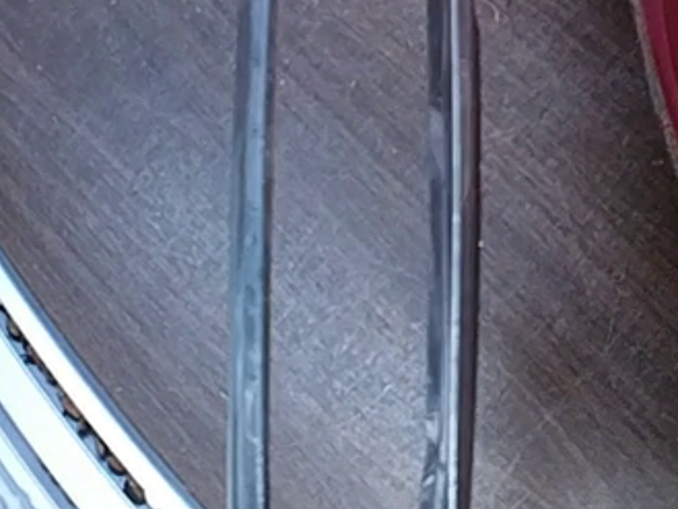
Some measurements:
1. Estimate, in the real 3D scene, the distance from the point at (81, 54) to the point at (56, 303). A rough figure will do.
9 centimeters
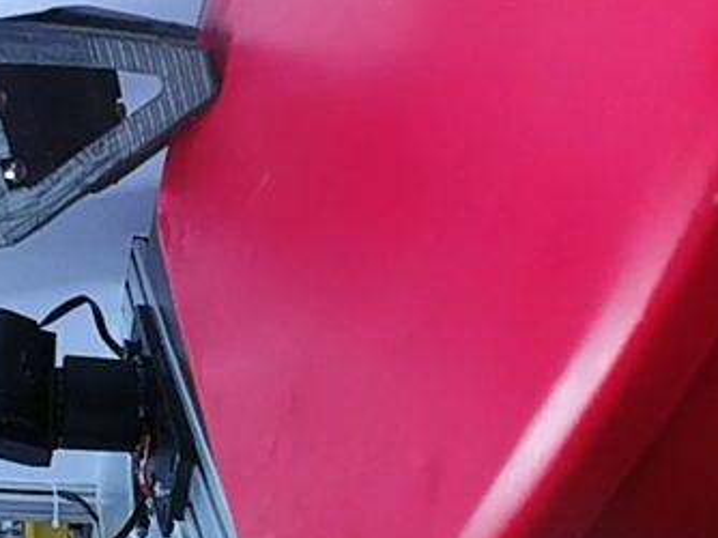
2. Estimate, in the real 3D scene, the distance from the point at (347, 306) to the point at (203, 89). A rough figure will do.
11 centimeters
